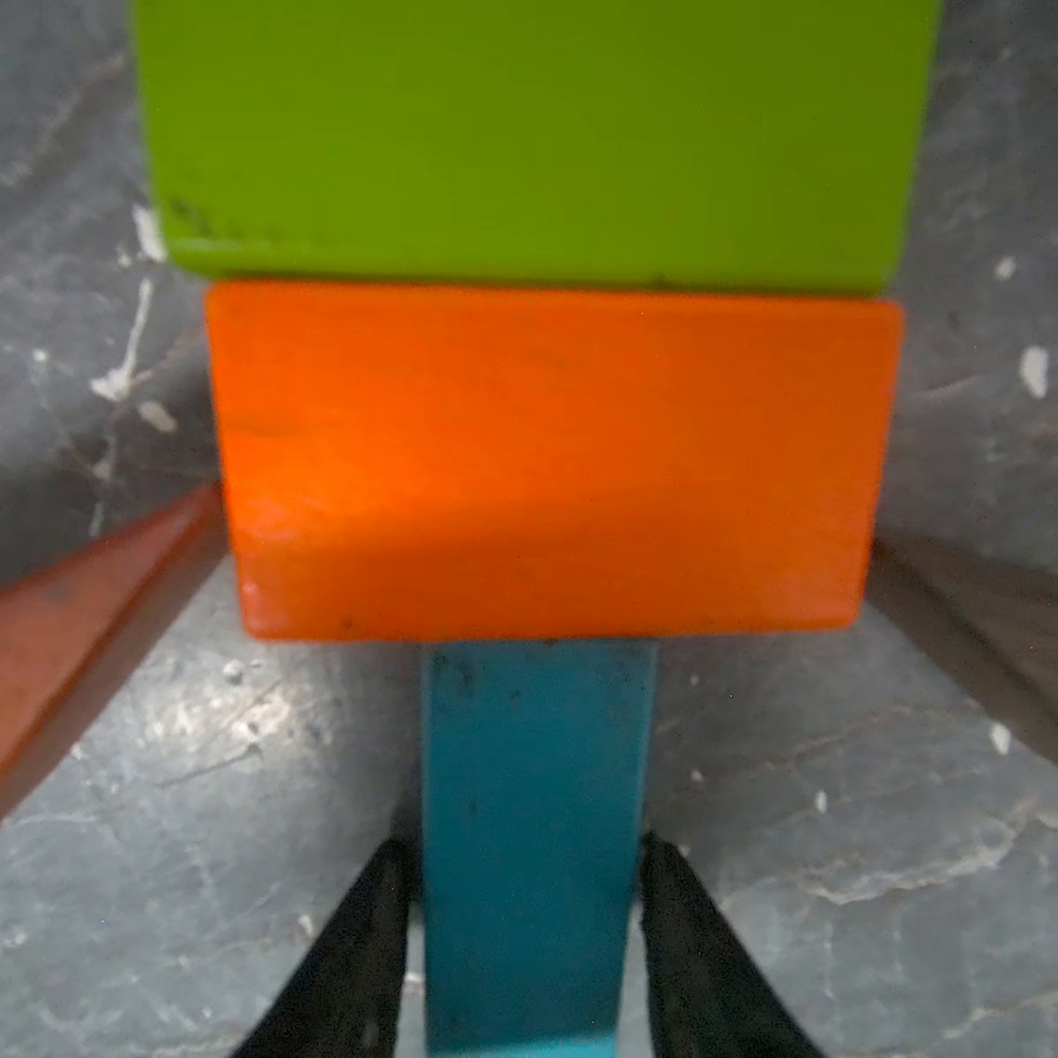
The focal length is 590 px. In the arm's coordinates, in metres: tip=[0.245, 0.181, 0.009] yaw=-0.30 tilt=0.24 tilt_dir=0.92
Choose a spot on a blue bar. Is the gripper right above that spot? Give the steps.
Blue bar: at (539, 714)
Going straight down, the gripper lands at: (539, 868)
Gap right in the image: about -0.001 m
Gap up in the image: about 0.031 m
Image right, in the arm's axes = (cos(yaw), sin(yaw)) = (cos(-0.30), sin(-0.30)) = (0.955, -0.296)
Image up, in the arm's axes = (-sin(yaw), cos(yaw)) = (0.296, 0.955)
Move = gap right * image right + gap up * image up = -0.001 * (0.955, -0.296) + 0.031 * (0.296, 0.955) = (0.008, 0.030) m
Target = tip + move = (0.245, 0.181) + (0.008, 0.030) = (0.253, 0.211) m
Distance to move = sqrt(0.008^2 + 0.030^2) = 0.031 m
Lined up (within 0.02 m)? 0.031 >= 0.02, so no
